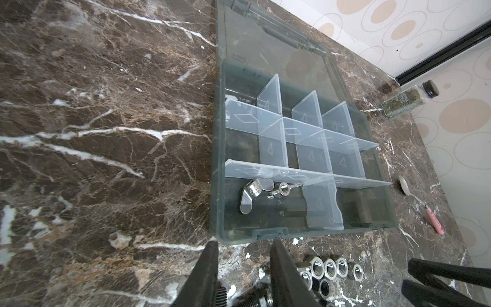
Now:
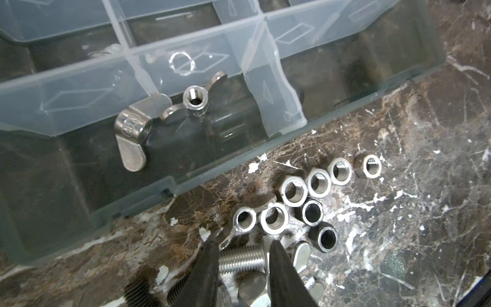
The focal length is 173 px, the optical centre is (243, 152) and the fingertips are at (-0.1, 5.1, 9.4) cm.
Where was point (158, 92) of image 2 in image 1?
[268, 178]
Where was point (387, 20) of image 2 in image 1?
[371, 190]
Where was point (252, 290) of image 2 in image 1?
out of view
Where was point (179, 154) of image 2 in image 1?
[262, 214]
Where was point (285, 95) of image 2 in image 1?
[334, 211]
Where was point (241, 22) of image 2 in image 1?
[324, 173]
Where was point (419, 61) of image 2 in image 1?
[385, 220]
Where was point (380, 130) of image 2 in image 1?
[362, 251]
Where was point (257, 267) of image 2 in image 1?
out of view
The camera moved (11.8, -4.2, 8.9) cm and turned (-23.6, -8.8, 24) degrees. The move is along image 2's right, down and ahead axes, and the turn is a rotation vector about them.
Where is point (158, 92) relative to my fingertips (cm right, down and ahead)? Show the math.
Match in image 1: (268, 178)
Lens distortion: small
With the camera's turn undone = (268, 178) rotated by (23.6, 8.8, -24) degrees = (291, 88)
Shift in x = 291 - 158 = 133 px
Pixels from centre = 291 - 243 = 48 px
Depth = (focal length * move right - pixels from centre * move ahead) / shift = (173 * 11.8 - 48 * 8.9) / 133 = (2041.4 - 427.2) / 133 = 1614.2 / 133 = 12.1 cm
Right of the camera ~ -6.0 cm
Down from the camera ~ -3.9 cm
From the fingertips = (right, down, depth) - fingertips = (-6.0, -3.9, 12.1) - (-0.1, 5.1, 9.4) = (-5.9, -9.0, 2.7) cm
Would closing now pinch that exact spot? no
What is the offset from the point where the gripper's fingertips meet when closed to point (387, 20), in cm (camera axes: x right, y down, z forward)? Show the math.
Match in image 1: (371, 190)
Lens distortion: small
With the camera's turn undone = (371, 190) rotated by (23.6, 8.8, -24) degrees = (417, 45)
Shift in x = 417 - 387 = 30 px
Pixels from centre = 417 - 243 = 174 px
Depth = (focal length * move right - pixels from centre * move ahead) / shift = (173 * 11.8 - 174 * 8.9) / 30 = (2041.4 - 1548.6) / 30 = 492.8 / 30 = 16.4 cm
Right of the camera ~ 13.7 cm
Down from the camera ~ -11.9 cm
From the fingertips = (right, down, depth) - fingertips = (13.7, -11.9, 16.4) - (-0.1, 5.1, 9.4) = (13.8, -17.0, 7.0) cm
Would closing now pinch that exact spot? no
